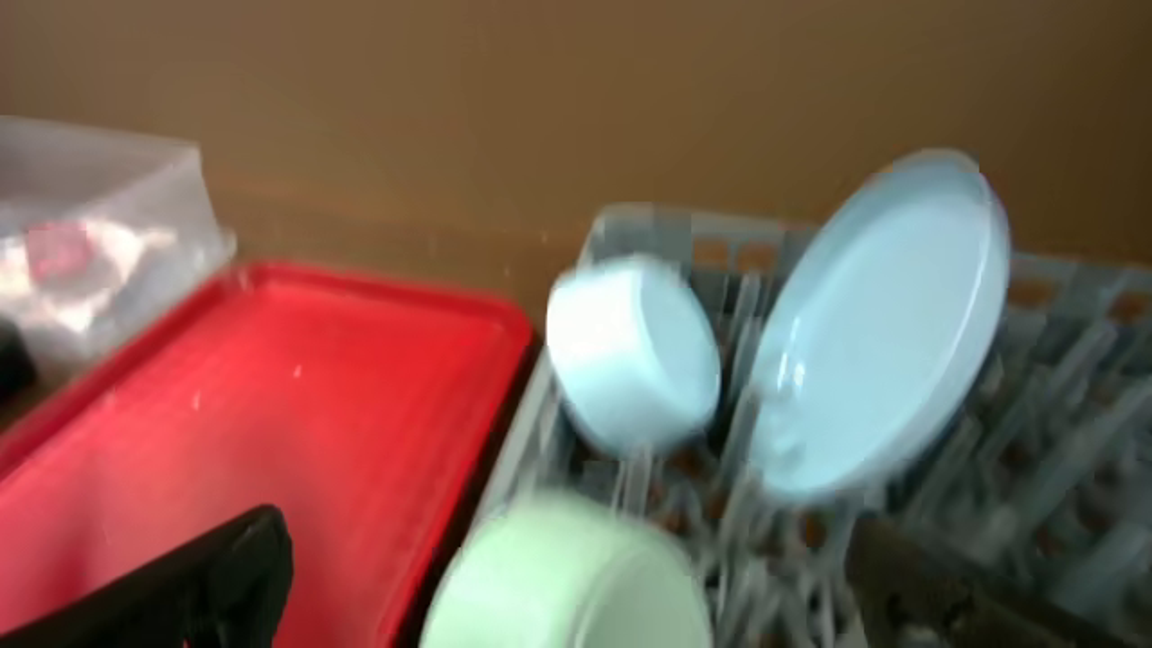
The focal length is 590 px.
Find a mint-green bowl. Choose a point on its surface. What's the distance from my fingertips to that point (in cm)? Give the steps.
Where the fingertips would meet: at (569, 536), depth: about 9.5 cm
Mint-green bowl: at (567, 580), depth: about 17.7 cm
Forward = object depth - fingertip depth = 17.7 - 9.5 = 8.2 cm
Right of the fingertips: about -0.1 cm
Down from the fingertips: about 4.4 cm
Total distance = sqrt(forward^2 + right^2 + down^2) = sqrt(8.2^2 + (-0.1)^2 + 4.4^2) = 9.3 cm
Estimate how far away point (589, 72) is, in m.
0.52
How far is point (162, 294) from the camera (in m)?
0.52
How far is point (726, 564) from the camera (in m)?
0.31
